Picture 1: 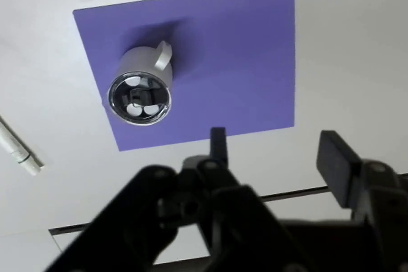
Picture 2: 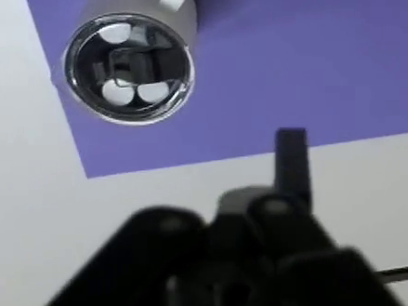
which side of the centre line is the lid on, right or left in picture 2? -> left
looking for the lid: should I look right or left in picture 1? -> left
